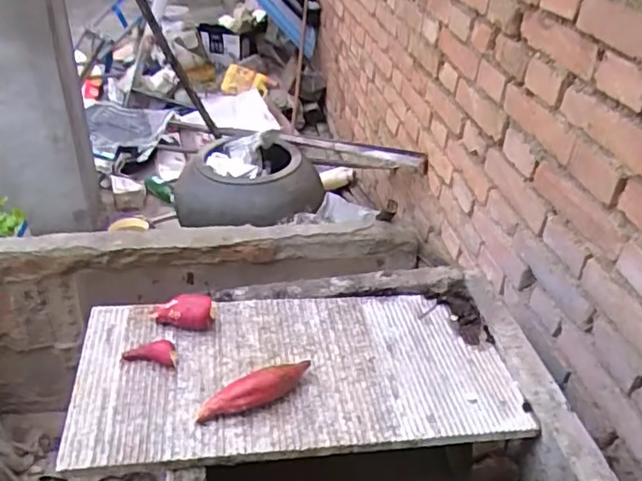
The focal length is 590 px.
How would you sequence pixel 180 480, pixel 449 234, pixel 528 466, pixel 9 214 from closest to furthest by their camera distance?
1. pixel 180 480
2. pixel 528 466
3. pixel 449 234
4. pixel 9 214

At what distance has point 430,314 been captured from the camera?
3.064 ft

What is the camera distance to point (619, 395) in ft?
2.677

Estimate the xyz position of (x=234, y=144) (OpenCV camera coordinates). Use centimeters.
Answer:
(-29.8, -33.0, 202.6)

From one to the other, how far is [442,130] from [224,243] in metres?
0.626

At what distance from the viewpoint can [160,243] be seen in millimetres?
1341

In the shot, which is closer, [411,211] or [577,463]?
[577,463]

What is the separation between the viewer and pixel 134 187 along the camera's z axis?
245.0cm

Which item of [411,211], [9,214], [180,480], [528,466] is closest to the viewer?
[180,480]

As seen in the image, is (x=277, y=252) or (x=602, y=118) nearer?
(x=602, y=118)

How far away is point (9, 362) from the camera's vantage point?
154.8 cm

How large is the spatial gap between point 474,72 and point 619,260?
0.620 metres

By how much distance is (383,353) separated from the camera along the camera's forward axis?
86.3cm

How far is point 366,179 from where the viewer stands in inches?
83.55

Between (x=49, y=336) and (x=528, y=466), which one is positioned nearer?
(x=528, y=466)

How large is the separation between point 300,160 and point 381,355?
3.734ft

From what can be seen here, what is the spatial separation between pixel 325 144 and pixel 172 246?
0.691m

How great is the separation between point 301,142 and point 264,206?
313mm

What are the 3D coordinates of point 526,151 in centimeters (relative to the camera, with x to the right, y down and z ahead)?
(36.0, -15.6, 103.2)

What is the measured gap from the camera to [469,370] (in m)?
0.850

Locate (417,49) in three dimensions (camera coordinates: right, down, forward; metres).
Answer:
(0.290, -0.574, 1.763)

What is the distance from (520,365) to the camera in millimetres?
836

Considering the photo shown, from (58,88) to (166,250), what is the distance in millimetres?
803
